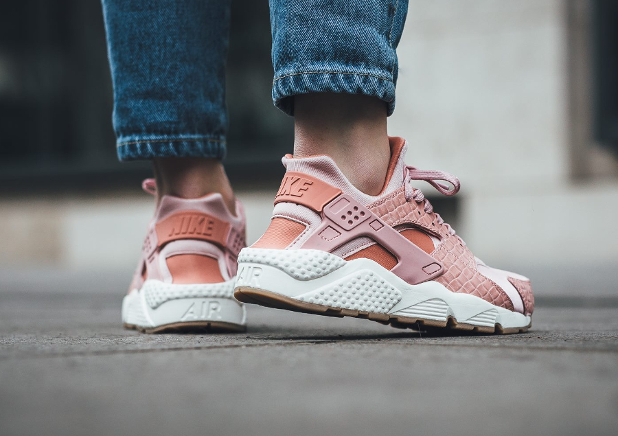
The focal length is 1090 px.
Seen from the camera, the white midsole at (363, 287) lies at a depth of 1.02 metres.
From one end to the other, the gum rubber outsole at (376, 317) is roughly 0.27 metres.
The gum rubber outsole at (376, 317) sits 1.02 metres from the camera.
